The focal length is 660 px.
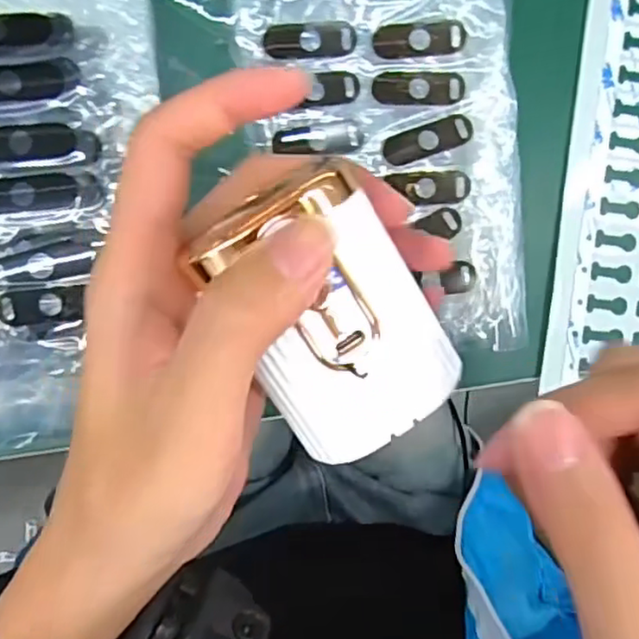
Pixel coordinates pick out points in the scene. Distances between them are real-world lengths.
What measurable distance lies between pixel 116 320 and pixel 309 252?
0.06 m

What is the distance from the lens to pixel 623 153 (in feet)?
1.08

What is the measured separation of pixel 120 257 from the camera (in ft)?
0.60

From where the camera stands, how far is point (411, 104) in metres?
0.29

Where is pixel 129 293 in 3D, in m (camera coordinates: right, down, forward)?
(-0.052, -0.007, 0.181)

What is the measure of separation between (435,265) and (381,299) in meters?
0.04

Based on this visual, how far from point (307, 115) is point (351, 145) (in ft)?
0.08

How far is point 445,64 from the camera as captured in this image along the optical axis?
0.956 feet

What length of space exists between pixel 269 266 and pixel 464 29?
0.19 meters

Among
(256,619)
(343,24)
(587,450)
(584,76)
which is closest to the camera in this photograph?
(587,450)

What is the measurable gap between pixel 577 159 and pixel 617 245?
0.160 ft

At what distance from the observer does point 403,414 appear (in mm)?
181

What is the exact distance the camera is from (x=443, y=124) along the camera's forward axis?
294mm

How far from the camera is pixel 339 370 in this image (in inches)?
6.86

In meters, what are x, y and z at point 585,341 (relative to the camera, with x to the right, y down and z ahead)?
(0.136, 0.011, 0.334)

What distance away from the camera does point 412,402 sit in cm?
18.1

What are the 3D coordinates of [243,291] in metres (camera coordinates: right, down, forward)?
(-0.017, -0.006, 0.151)

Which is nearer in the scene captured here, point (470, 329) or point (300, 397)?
point (300, 397)

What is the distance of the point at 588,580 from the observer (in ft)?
0.52

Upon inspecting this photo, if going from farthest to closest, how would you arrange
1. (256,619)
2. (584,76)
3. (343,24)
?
(584,76) > (343,24) > (256,619)

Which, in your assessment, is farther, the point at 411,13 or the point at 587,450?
the point at 411,13

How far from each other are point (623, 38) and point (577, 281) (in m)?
0.12

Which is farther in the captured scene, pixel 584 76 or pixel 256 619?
pixel 584 76
